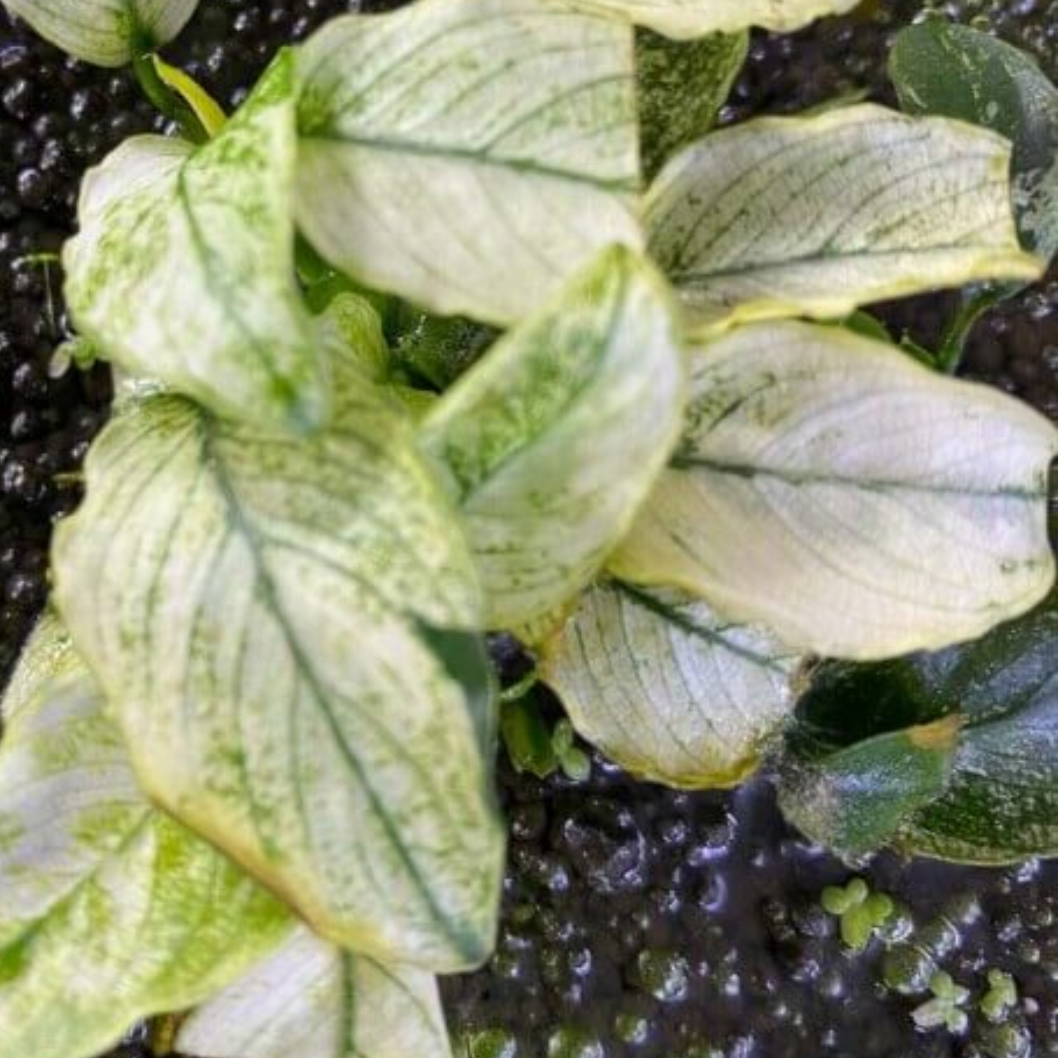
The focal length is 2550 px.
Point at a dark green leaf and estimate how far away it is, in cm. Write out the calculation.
Pixel: (868, 787)
Edges: (791, 821), (954, 745)
Size in pixels = √((954 − 791)² + (821 − 745)²) = 180 px
Actual size ≈ 1.6 cm
Distance from the camera = focal length × actual size / size in pixels = 2550 × 1.6 / 180 = 22.7 cm
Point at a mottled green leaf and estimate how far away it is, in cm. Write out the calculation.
Pixel: (296, 659)
Edges: (166, 398), (449, 966)
Size in pixels = √((449 − 166)² + (966 − 398)²) = 635 px
Actual size ≈ 4.7 cm
Distance from the camera = focal length × actual size / size in pixels = 2550 × 4.7 / 635 = 18.9 cm
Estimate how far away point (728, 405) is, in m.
0.21
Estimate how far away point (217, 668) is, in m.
0.19
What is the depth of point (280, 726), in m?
0.19
